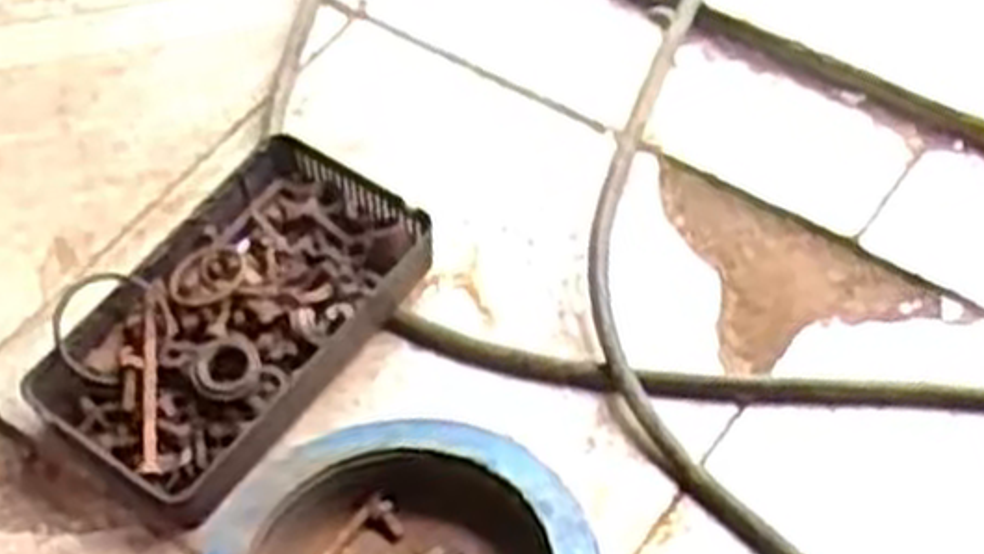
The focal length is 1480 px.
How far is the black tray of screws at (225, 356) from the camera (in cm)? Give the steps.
Opposite edges: (362, 175), (88, 476)
Actual size ≈ 18.6 cm
Size in the image = sqrt((362 - 88)^2 + (476 - 175)^2) = 407 px
Distance = focal length * actual size / size in the image = 1480 * 18.6 / 407 = 67.6 cm
